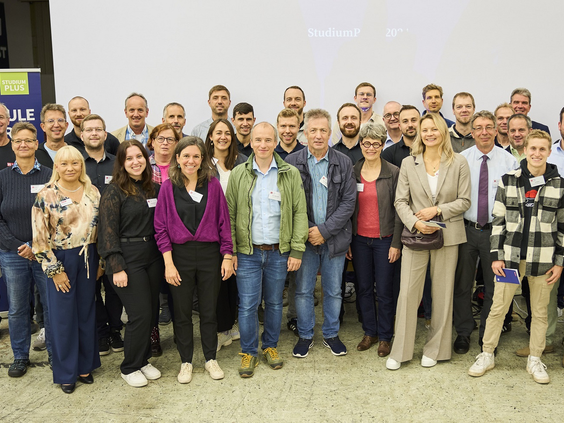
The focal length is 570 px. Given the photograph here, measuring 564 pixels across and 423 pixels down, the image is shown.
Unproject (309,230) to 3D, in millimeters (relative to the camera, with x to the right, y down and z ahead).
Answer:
(193, 131, 3899)

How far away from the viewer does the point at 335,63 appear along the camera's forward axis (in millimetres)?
5839

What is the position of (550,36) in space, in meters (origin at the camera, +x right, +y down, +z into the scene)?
(2.73, -1.78, 5.59)

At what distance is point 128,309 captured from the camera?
3.69 meters

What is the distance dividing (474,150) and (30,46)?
19.2 metres

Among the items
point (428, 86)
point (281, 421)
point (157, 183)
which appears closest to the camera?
point (281, 421)

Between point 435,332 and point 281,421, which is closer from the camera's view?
point 281,421

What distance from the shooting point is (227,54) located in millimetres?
5918

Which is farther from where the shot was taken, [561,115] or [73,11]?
[73,11]

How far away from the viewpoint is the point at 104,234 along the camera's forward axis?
355 cm

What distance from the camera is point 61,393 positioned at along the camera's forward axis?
371 centimetres

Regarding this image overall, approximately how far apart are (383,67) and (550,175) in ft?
9.07

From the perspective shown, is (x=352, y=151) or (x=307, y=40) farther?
(x=307, y=40)

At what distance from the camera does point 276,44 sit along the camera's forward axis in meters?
5.87

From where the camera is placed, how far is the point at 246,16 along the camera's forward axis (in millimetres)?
5838

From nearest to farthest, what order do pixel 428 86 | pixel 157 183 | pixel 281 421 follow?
1. pixel 281 421
2. pixel 157 183
3. pixel 428 86

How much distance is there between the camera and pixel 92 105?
238 inches

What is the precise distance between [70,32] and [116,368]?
363 cm

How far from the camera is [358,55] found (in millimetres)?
5814

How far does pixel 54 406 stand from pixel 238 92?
3559 millimetres

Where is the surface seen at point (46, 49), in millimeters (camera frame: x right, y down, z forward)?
(-8098, -5593, 20180)

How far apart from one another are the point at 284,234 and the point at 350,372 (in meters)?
1.05

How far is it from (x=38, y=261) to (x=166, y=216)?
80 cm
